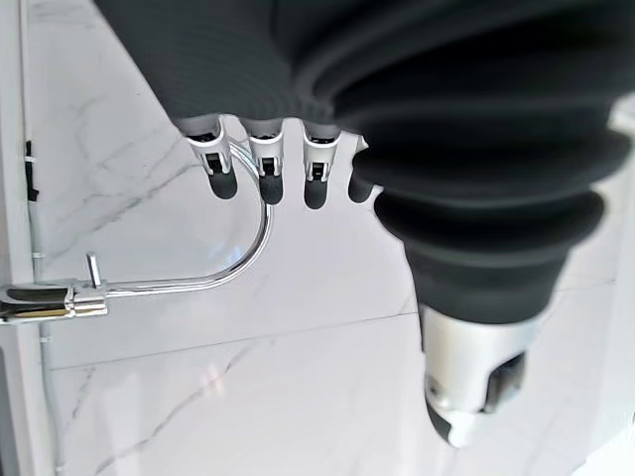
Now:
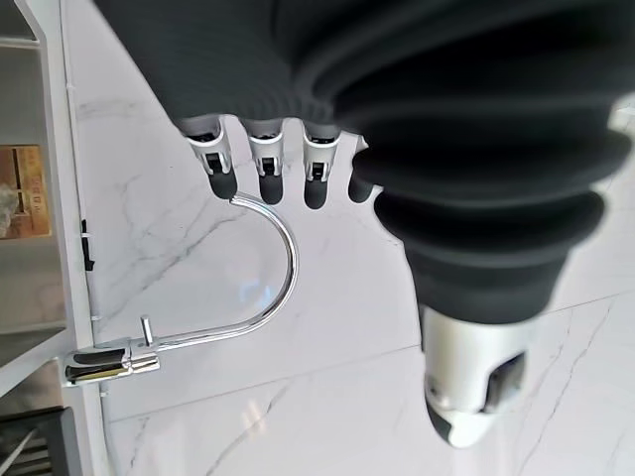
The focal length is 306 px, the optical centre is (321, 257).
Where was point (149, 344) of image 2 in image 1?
[96, 286]
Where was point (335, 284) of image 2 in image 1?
[309, 248]
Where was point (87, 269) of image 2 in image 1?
[30, 199]
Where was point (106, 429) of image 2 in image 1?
[46, 377]
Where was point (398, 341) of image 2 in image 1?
[365, 312]
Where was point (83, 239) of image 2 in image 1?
[27, 164]
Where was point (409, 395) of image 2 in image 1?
[369, 365]
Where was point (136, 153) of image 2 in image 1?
[96, 71]
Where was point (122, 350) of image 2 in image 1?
[64, 290]
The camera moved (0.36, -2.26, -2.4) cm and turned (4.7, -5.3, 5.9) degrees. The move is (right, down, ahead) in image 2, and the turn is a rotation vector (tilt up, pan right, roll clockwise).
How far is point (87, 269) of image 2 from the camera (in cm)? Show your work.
Same point in image 1: (30, 199)
Lens distortion: small
Without the rotation = (30, 199) rotated by (-4.7, 5.3, -5.9) degrees = (79, 254)
Shift in y = 254 - 269 = -15 px
Pixels from centre = 254 - 257 = -3 px
Depth = (focal length * move down - pixels from centre * move ahead) / shift = (306 * (-2.26) - (-3) * (-2.4)) / (-15) = (-691.56 - 7.2) / (-15) = -698.76 / (-15) = 46.6 cm
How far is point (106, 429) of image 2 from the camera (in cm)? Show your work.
Same point in image 1: (46, 377)
Lens distortion: small
Without the rotation = (46, 377) rotated by (-4.7, 5.3, -5.9) degrees = (98, 423)
Shift in x = 98 - 106 = -8 px, too small to triangulate
Estimated depth: about 47.9 cm
